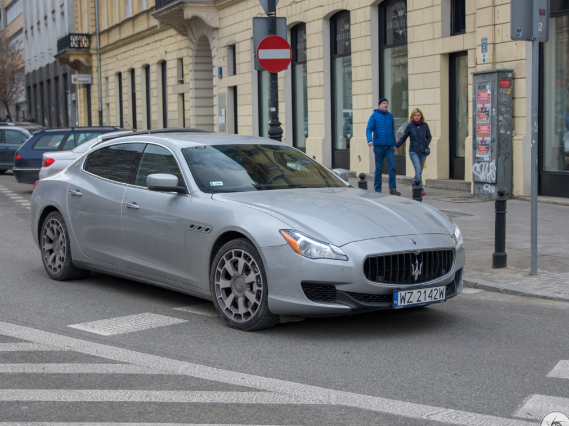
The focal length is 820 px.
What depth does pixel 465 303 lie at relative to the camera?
7309 mm

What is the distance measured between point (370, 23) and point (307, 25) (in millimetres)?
3186

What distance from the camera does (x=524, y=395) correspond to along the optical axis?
4.69 metres

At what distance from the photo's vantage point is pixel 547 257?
9.31 m

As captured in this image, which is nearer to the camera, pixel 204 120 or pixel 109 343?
pixel 109 343

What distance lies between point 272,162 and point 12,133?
22.0 meters

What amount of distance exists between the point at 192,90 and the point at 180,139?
23.7 meters

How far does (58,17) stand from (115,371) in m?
53.5

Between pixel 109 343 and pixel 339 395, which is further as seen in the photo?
pixel 109 343

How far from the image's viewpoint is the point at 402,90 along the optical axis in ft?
61.8

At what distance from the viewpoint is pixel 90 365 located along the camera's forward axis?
5.35 meters

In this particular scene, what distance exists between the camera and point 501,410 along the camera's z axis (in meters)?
4.43

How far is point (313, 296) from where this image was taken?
19.2 feet

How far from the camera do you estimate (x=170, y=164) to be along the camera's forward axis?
23.5 feet

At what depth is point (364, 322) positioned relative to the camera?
6.46 metres

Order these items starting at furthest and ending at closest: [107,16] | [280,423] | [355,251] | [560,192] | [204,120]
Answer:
1. [107,16]
2. [204,120]
3. [560,192]
4. [355,251]
5. [280,423]

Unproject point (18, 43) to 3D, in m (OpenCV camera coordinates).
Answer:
(-25.00, -15.97, 76.01)

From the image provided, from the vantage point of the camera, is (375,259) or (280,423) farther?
(375,259)

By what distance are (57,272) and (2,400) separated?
3.90 metres

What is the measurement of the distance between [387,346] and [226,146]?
2551 mm

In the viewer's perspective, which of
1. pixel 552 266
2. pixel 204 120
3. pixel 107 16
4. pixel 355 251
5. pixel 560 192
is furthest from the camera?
pixel 107 16

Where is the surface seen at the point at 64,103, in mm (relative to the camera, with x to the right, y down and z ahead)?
(-15227, -7575, 56004)

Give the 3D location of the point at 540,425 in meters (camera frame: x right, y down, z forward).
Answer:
(1.31, 1.08, 4.21)
